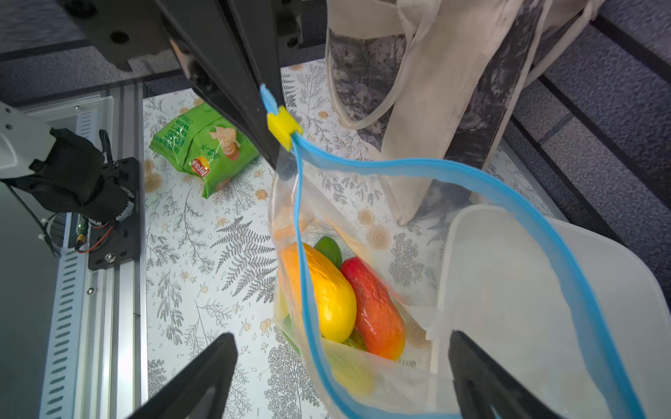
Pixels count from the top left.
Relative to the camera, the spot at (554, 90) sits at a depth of 42.3cm.
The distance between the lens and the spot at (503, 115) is 32.1cm.
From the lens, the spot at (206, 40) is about 9.0cm away.
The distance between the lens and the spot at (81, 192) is 32.5cm.
